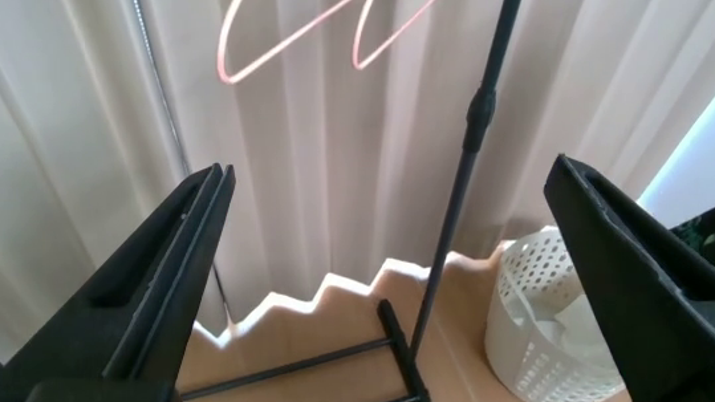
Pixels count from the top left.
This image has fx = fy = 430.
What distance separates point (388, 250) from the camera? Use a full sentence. The camera is separated from point (388, 250) by 130 cm.
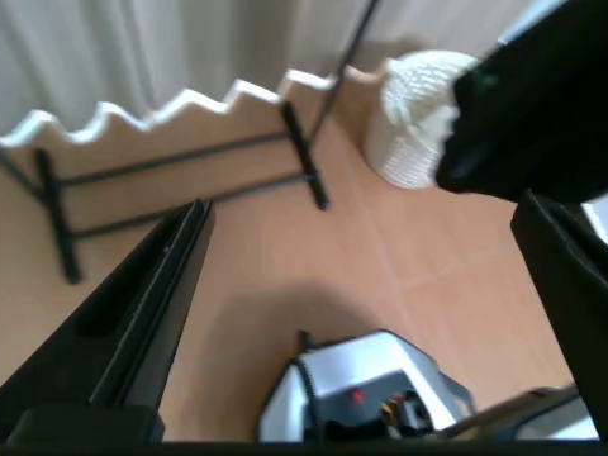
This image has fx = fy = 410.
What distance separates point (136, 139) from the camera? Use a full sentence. The camera is separated from point (136, 139) by 133 cm.
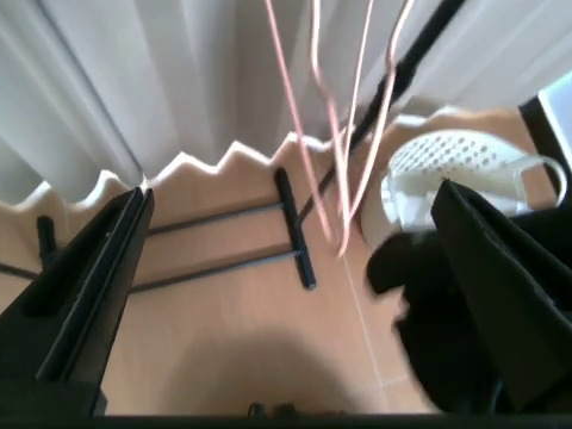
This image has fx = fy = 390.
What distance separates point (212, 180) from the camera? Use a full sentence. The camera is separated from point (212, 180) by 130 cm.
